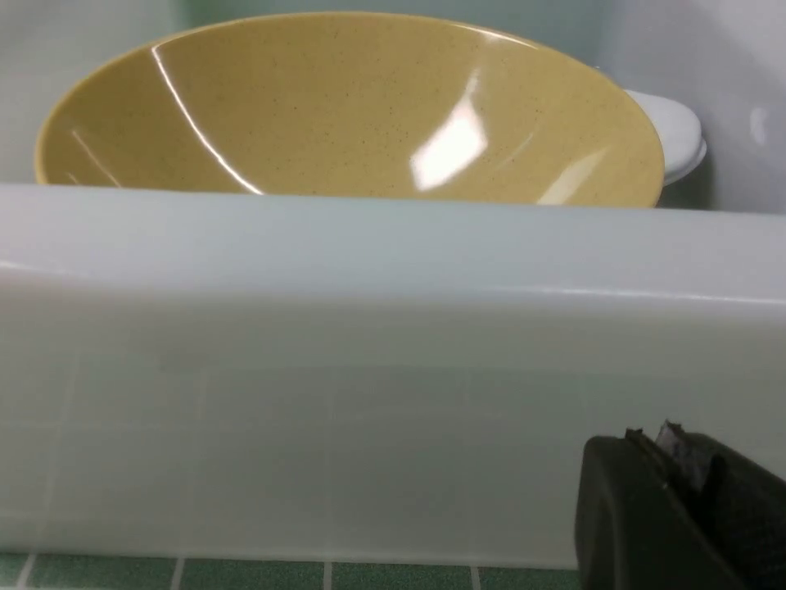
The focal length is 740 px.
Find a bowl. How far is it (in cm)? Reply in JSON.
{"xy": [347, 115], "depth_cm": 35.3}
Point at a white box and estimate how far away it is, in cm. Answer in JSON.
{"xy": [363, 343], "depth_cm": 13.4}
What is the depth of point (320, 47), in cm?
35.1
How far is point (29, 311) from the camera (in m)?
0.133
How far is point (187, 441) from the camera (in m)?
0.176
